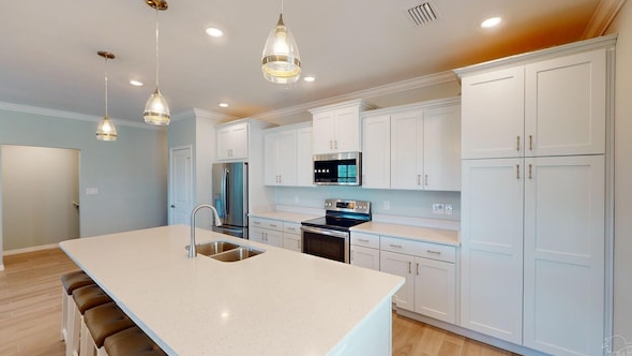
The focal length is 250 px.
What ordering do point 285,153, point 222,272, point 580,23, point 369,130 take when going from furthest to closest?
point 285,153, point 369,130, point 580,23, point 222,272

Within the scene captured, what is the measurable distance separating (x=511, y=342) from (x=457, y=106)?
2129mm

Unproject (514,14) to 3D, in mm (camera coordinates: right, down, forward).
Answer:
(1397, -1147, 1764)

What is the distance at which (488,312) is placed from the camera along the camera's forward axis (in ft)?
6.94

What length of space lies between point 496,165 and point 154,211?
6.47 meters

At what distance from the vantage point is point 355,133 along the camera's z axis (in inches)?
125

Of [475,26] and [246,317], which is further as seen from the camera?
[475,26]

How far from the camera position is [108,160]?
5111 millimetres

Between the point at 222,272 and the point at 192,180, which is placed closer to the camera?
the point at 222,272

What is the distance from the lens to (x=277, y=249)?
2.00 meters

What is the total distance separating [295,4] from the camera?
1695mm

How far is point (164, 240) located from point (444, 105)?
2996mm

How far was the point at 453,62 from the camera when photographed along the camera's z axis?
2528 millimetres

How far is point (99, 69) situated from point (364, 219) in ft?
11.4

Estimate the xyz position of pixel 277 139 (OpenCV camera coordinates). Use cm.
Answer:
(-62, -62, 414)

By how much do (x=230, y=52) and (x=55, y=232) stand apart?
6.02 metres

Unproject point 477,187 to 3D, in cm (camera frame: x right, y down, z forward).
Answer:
(139, 8, 216)

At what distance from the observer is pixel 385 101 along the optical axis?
3.34m

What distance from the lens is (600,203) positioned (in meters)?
1.70

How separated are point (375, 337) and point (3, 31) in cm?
347

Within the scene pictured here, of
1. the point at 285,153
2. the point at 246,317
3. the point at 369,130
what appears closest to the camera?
the point at 246,317

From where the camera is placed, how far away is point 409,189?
9.32 feet

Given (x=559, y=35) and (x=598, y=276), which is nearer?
(x=598, y=276)
